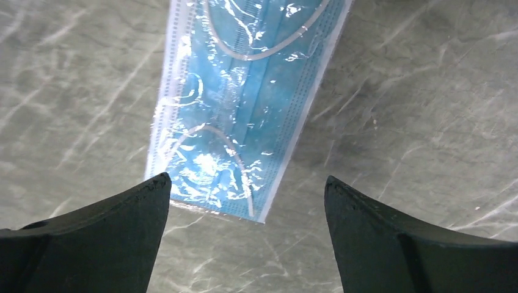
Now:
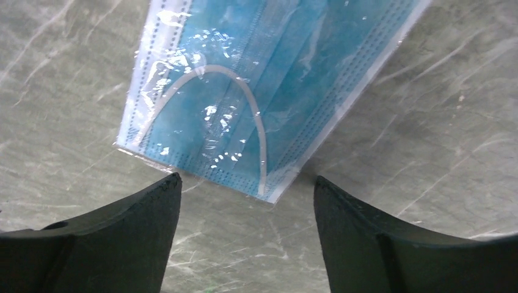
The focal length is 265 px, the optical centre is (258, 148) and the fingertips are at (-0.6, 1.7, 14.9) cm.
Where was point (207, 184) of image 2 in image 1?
[210, 213]
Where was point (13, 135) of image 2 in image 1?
[72, 193]
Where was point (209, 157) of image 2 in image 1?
[209, 191]
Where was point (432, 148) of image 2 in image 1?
[370, 161]
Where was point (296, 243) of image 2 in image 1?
[292, 259]
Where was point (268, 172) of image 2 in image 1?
[253, 197]
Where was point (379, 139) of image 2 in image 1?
[328, 160]
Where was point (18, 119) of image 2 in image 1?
[76, 181]
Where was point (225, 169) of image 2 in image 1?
[221, 198]
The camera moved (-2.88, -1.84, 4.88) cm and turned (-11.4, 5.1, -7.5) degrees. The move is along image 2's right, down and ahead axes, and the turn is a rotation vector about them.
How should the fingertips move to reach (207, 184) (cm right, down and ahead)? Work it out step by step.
In image 1: (210, 213)
Lens distortion: small
With the camera's turn undone = (210, 213) rotated by (11.4, -5.1, 7.5) degrees = (182, 152)
Shift in y = 152 - 184 = -32 px
Pixels from centre = 152 - 148 = 4 px
Depth = (focal length * move down - pixels from centre * move ahead) / shift = (265 * (-1.84) - 4 * 4.88) / (-32) = (-487.6 - 19.52) / (-32) = -507.12 / (-32) = 15.8 cm
Right of the camera = (x - centre x) * depth / focal length = (207 - 258) * 15.8 / 265 = -3.0 cm
Down from the camera = (y - centre y) * depth / focal length = (184 - 148) * 15.8 / 265 = 2.1 cm
Offset = (right, down, depth) - fingertips = (-3.0, 2.1, 15.8) - (-0.6, 1.7, 14.9) = (-2.4, 0.4, 0.9) cm
Between the fingers? maybe
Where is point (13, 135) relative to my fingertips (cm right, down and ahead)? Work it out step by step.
In image 1: (72, 193)
Lens distortion: small
With the camera's turn undone = (72, 193) rotated by (11.4, -5.1, 7.5) degrees = (34, 113)
Shift in y = 113 - 135 = -22 px
Pixels from centre = 113 - 148 = -35 px
Depth = (focal length * move down - pixels from centre * move ahead) / shift = (265 * (-1.84) - (-35) * 4.88) / (-22) = (-487.6 - (-170.8)) / (-22) = -316.8 / (-22) = 14.4 cm
Right of the camera: about -13.5 cm
Down from the camera: about -0.7 cm
Offset = (right, down, depth) - fingertips = (-13.5, -0.7, 14.4) - (-0.6, 1.7, 14.9) = (-12.9, -2.4, -0.5) cm
Between the fingers? no
